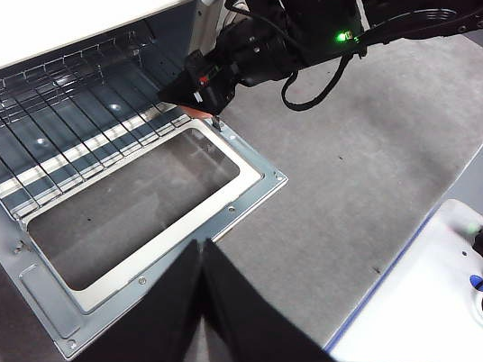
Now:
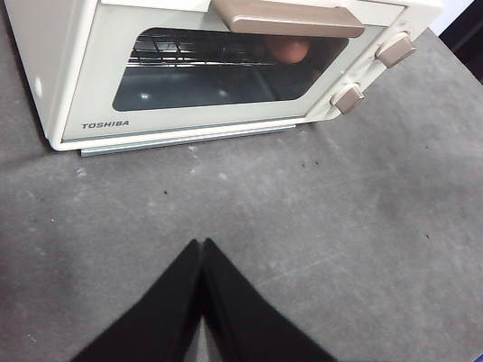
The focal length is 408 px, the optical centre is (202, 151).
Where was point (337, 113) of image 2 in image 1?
hidden
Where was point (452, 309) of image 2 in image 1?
[373, 214]
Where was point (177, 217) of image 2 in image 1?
[105, 237]
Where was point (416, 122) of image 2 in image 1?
hidden
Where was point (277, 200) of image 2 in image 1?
[194, 183]
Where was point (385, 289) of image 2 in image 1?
[307, 221]
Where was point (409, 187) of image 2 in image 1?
[316, 118]
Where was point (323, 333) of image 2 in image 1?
[257, 282]
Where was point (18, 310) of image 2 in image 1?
out of view
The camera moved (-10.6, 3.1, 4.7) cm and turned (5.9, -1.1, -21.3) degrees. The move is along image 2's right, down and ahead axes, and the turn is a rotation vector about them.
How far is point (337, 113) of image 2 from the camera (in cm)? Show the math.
Match in image 1: hidden, so can't triangulate
Estimated depth ≈ 51.7 cm
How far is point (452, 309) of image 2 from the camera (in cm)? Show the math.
Match in image 1: (373, 214)
Lens distortion: small
Corrected for the turn = (373, 214) rotated by (-5.9, 1.1, 21.3) degrees = (343, 320)
Parallax in x = 343 − 452 = -109 px
Pixels from centre = 343 − 202 = 141 px
Depth = (focal length × move right − pixels from centre × move ahead) / parallax = (408 × (-10.6) − 141 × 4.7) / (-109) = (-4324.8 − 662.7) / (-109) = -4987.5 / (-109) = 45.8 cm
